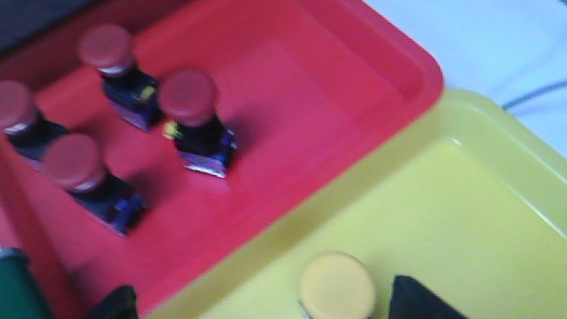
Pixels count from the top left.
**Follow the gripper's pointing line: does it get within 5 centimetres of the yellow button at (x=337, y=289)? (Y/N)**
N

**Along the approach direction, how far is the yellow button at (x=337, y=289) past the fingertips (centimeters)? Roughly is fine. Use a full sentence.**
The approach depth from the fingertips to the yellow button at (x=337, y=289) is about 11 centimetres.

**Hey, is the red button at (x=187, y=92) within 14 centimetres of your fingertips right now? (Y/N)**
N

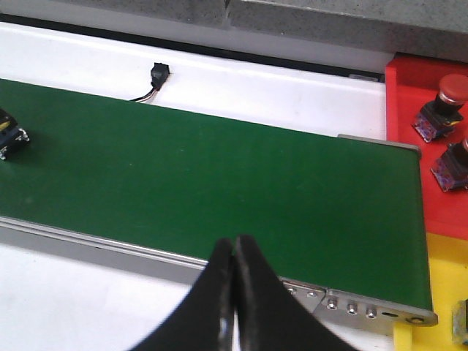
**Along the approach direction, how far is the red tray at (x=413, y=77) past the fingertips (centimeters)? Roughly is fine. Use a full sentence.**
The approach depth from the fingertips to the red tray is about 38 centimetres.

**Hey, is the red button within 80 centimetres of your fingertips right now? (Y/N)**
Y

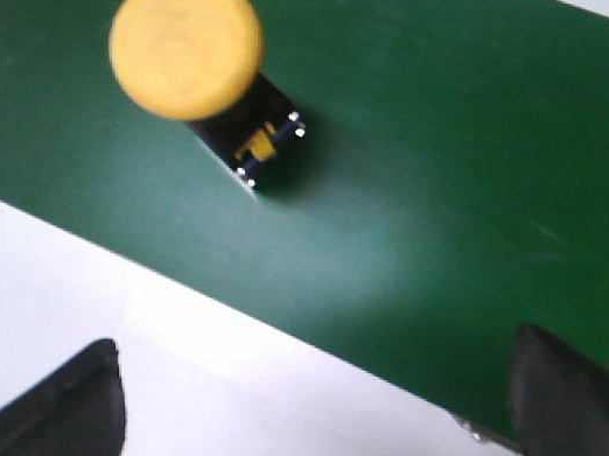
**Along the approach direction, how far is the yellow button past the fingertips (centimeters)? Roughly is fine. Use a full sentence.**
The approach depth from the fingertips to the yellow button is about 5 centimetres.

